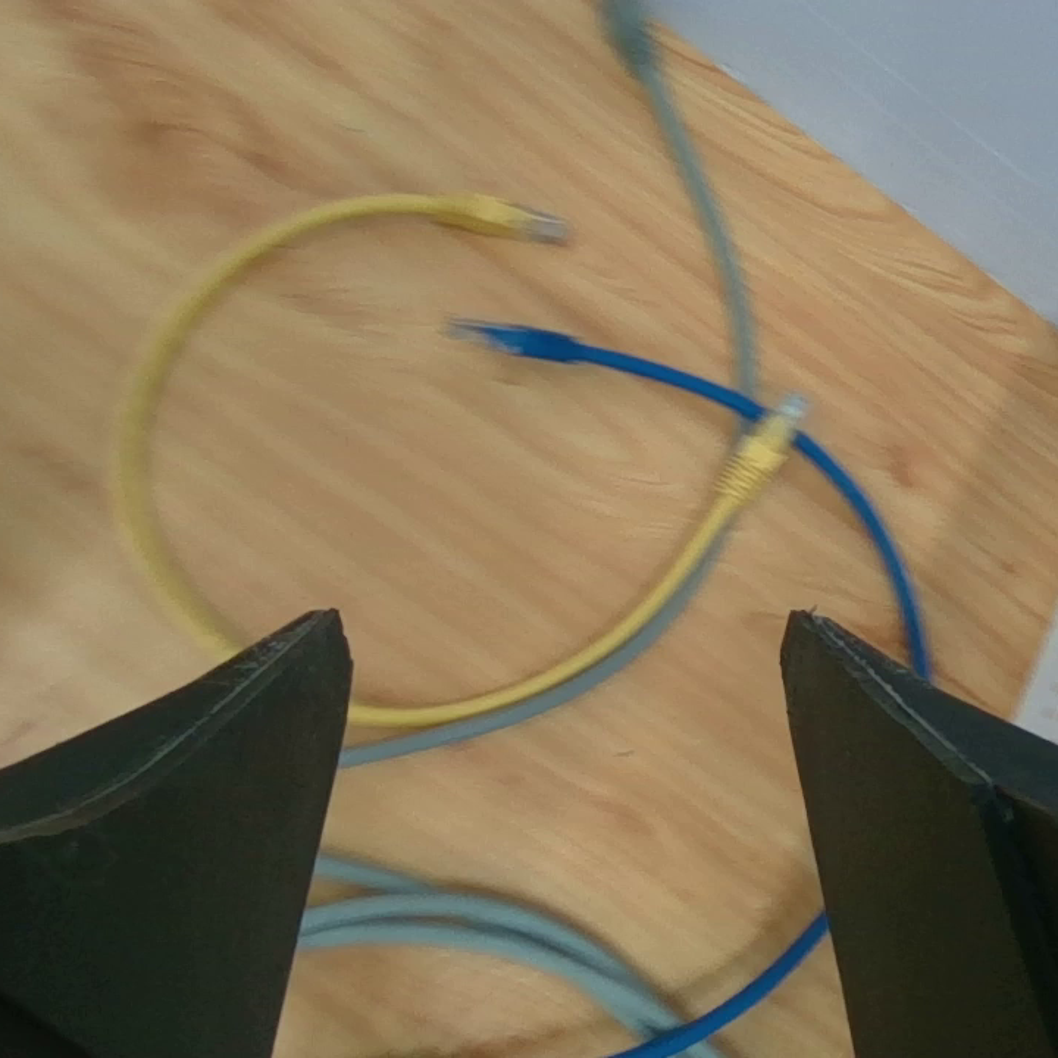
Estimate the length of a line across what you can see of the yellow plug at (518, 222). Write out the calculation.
Real size ≈ 4.6 cm
Endpoints: (439, 203), (566, 234)
Apparent size = sqrt((566 - 439)^2 + (234 - 203)^2) = 131 px
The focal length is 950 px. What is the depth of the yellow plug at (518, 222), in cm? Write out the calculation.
Depth = focal length * real size / apparent size = 950 * 4.6 / 131 = 33.4 cm
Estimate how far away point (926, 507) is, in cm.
35.3
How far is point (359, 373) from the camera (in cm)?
32.0
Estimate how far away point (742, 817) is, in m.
0.324
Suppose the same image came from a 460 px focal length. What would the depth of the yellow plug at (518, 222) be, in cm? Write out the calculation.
Depth = focal length * real size / apparent size = 460 * 4.6 / 131 = 16.2 cm
